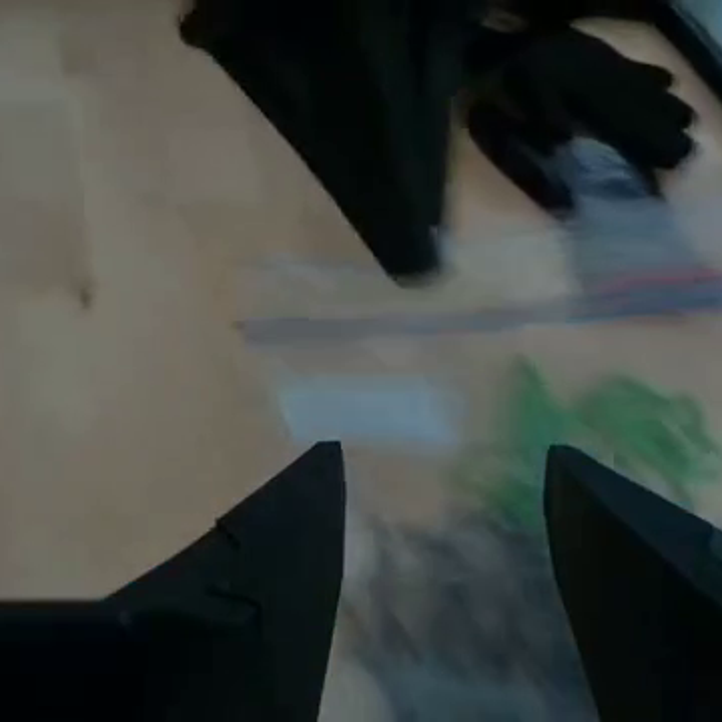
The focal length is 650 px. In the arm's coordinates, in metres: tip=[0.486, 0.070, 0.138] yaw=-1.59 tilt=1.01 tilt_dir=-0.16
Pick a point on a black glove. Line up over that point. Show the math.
Black glove: pixel (584, 91)
Spot straight below the gripper: (319, 657)
Error right in the image ≈ 0.140 m
Error up in the image ≈ 0.329 m
Image right, in the arm's axes = (cos(yaw), sin(yaw)) = (cos(-1.59), sin(-1.59)) = (-0.019, -1.000)
Image up, in the arm's axes = (-sin(yaw), cos(yaw)) = (1.000, -0.019)
Move = error right × image right + error up × image up = 0.140 × (-0.019, -1.000) + 0.329 × (1.000, -0.019) = (0.326, -0.146) m
New position = tip + move = (0.486, 0.070) + (0.326, -0.146) = (0.812, -0.076) m
Distance to move = √(0.326² + (-0.146)²) = 0.357 m
Lined up to begin with (within 0.02 m)? 0.357 ≥ 0.02, so no
